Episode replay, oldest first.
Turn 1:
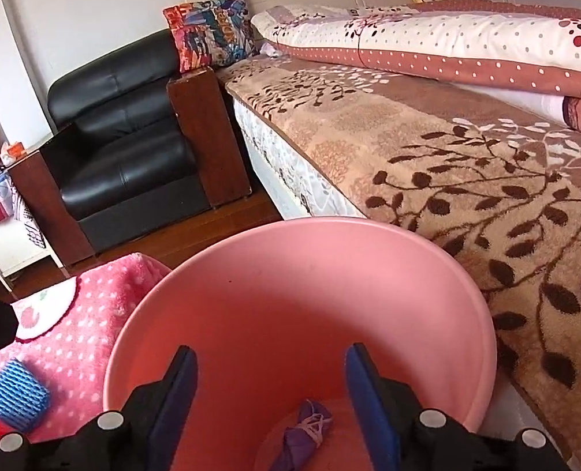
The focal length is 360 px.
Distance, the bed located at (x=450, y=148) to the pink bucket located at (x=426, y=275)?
About 0.196 meters, straight-line.
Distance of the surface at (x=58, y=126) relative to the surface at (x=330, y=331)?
It's about 1.840 meters.
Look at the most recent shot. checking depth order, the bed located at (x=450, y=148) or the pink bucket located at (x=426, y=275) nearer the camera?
Pretty sure it's the pink bucket.
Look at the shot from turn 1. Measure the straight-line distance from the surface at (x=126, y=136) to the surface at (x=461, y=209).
roughly 1.519 meters
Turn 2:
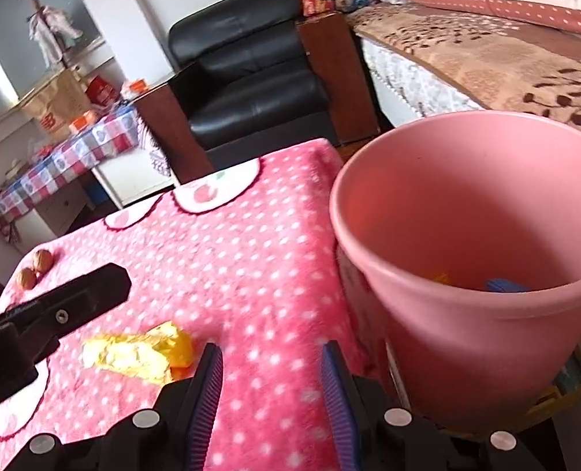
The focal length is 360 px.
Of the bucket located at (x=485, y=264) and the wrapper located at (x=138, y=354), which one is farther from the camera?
It would be the bucket.
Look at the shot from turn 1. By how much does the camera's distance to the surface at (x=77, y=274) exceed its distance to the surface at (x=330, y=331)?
Just about 1.033 meters.
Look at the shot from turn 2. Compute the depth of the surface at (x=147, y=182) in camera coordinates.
Around 1.614 meters.
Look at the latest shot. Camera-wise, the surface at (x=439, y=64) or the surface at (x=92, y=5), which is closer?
The surface at (x=439, y=64) is closest.
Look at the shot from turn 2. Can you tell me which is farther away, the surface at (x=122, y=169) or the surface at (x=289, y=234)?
Probably the surface at (x=122, y=169).
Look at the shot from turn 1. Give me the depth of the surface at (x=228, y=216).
Depth: 1.361 meters.
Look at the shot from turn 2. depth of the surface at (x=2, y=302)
The depth is 0.409 meters.
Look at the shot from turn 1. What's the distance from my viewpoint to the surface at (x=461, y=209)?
I'd say 0.274 meters.
